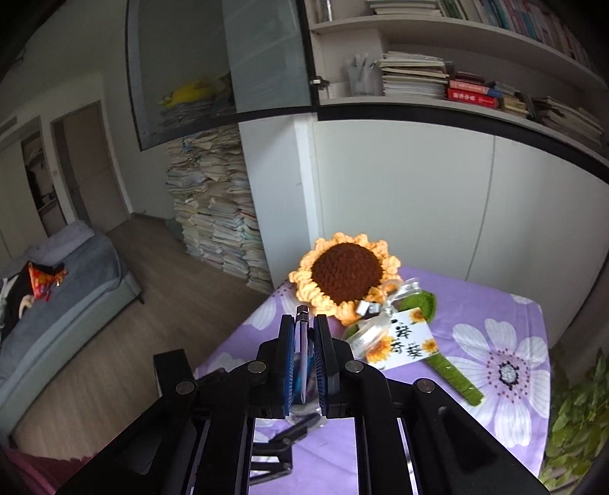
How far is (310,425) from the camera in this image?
0.631 ft

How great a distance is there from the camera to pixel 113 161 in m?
2.453

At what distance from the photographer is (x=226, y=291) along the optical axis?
1284 millimetres

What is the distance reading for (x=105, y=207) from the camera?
255.7cm

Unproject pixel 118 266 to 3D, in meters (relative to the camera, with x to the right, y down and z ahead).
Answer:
(-1.053, 0.036, 1.043)

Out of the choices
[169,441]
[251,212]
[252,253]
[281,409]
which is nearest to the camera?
[169,441]

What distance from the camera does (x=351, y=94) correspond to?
0.544m

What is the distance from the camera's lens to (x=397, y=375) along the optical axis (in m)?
0.294

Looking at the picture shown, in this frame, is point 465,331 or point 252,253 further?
point 252,253

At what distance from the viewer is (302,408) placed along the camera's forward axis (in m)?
0.194

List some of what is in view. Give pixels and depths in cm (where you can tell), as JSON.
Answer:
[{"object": "printed card", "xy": [407, 343], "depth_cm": 30.6}, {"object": "thin metal ruler", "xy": [303, 343]}]

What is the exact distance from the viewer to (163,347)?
38.13 inches

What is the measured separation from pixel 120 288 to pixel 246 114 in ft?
4.092

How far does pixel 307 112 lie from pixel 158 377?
663 mm

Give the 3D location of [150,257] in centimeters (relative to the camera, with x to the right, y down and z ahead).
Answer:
(-132.9, -2.8, 174.1)

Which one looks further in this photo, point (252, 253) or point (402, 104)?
point (252, 253)

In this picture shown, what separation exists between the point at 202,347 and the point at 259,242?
57.2 cm

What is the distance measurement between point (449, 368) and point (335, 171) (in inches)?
23.73
